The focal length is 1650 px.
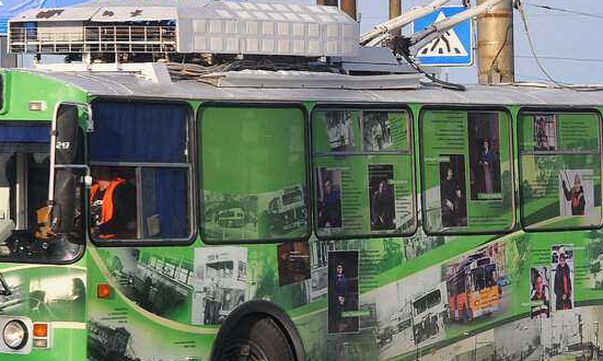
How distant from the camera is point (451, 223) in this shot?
13.3m

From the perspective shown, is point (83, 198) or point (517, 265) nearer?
point (83, 198)

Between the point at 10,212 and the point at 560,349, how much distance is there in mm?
5396

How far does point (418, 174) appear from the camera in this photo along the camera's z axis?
42.9 ft

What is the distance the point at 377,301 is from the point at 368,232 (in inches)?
20.8

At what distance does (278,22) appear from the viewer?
41.7 ft

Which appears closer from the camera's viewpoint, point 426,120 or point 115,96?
point 115,96

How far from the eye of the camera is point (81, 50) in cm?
1229

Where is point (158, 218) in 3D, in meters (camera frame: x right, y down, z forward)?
(-0.97, 0.25, 11.16)

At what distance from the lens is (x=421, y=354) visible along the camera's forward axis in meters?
13.0

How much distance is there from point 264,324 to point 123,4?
104 inches

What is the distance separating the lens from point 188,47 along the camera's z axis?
1214 cm

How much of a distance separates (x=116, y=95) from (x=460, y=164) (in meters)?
3.56

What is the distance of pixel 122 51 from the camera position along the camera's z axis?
1225 centimetres

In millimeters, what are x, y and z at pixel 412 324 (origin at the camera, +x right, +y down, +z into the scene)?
(859, 1118, 12880)

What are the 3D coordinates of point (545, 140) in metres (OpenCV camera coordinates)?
(2.10, -0.34, 14.21)

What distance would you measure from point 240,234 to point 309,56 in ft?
6.23

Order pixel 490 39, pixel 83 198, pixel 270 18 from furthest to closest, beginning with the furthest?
1. pixel 490 39
2. pixel 270 18
3. pixel 83 198

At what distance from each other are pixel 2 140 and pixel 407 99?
3574 millimetres

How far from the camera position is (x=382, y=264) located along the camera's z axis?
1270 cm

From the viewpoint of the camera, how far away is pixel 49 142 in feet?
35.4

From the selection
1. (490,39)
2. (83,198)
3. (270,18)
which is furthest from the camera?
(490,39)
